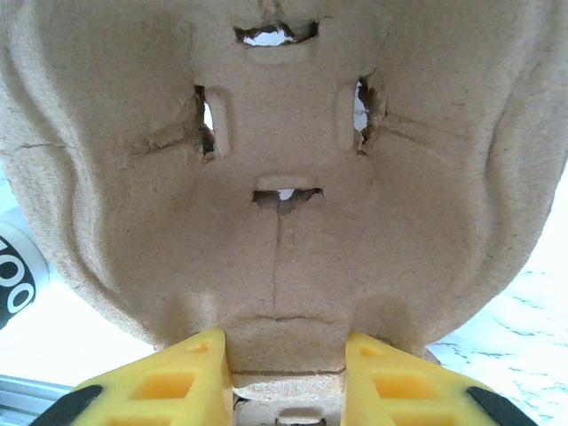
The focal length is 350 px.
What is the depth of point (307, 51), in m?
0.09
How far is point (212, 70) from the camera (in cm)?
9.1
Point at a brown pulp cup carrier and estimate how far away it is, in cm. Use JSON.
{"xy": [284, 160], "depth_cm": 10.3}
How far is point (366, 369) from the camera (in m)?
0.07
